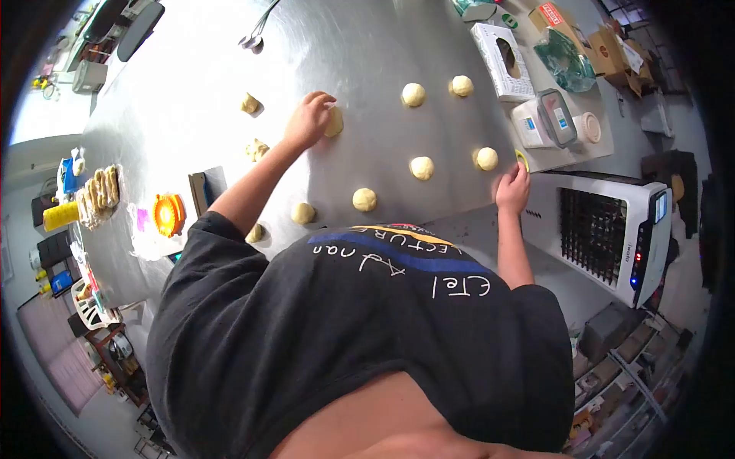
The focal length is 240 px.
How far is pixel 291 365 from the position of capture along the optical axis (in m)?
0.127

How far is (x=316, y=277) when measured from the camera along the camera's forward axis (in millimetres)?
175

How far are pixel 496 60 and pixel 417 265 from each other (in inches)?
21.11

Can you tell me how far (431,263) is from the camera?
220 mm

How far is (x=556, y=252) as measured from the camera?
3.019 feet

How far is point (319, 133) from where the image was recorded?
1.253 feet

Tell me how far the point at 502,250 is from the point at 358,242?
1.142 ft

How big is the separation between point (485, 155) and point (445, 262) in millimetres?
319

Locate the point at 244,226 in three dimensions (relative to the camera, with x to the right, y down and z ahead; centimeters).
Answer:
(-18.5, -1.3, 34.6)

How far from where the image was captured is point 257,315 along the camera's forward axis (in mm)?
145

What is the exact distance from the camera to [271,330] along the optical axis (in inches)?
5.44

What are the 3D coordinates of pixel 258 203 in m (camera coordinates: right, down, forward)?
(-0.164, -0.049, 0.353)

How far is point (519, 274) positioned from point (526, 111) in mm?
362

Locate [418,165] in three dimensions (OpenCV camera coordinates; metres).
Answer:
(0.113, -0.132, 0.430)

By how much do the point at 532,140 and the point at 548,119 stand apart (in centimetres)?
9.9

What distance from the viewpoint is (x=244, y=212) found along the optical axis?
333 millimetres

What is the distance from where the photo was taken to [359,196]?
17.86 inches
